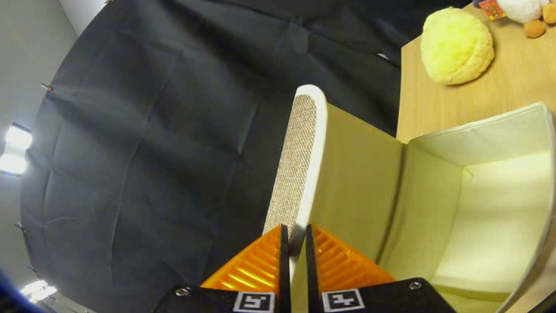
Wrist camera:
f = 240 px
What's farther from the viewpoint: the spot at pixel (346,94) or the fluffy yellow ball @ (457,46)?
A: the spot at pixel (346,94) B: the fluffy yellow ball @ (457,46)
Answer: A
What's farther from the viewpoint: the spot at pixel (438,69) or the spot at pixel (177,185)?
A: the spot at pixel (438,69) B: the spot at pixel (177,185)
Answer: B
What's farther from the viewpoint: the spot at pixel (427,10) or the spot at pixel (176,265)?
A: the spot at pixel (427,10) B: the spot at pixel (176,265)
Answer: B
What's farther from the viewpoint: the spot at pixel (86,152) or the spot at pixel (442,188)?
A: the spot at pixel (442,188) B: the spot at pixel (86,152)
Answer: B
